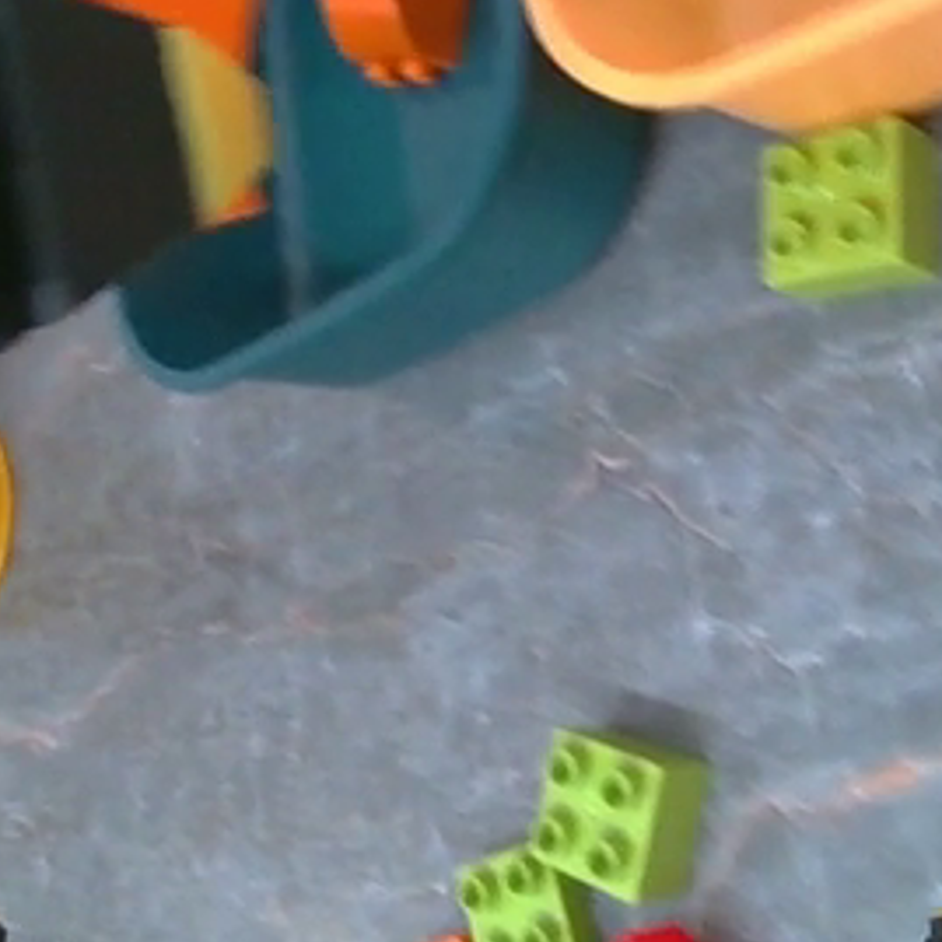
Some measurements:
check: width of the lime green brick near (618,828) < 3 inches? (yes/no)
yes
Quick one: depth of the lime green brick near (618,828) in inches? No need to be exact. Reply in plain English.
From the viewpoint of this photo, the lime green brick near (618,828) is 12 inches away.
